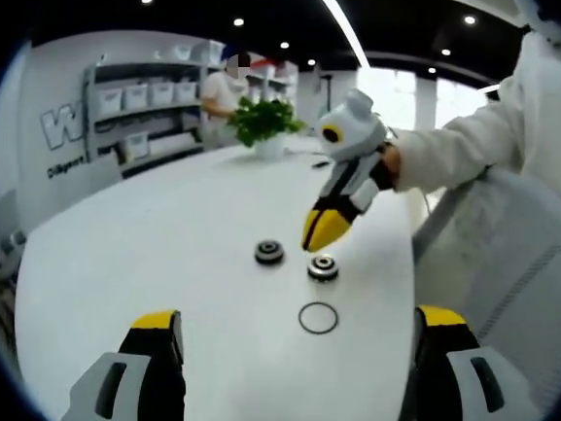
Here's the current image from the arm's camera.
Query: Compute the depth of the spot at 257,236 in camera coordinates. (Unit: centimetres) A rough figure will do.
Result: 36 cm
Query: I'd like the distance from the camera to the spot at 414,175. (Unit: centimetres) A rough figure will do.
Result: 24 cm
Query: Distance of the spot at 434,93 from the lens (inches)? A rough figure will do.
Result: 137 in
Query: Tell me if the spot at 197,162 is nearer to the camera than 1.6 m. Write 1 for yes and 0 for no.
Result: 1
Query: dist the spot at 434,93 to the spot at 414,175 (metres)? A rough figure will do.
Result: 5.62 m
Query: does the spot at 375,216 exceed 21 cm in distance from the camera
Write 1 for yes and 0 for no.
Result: 1
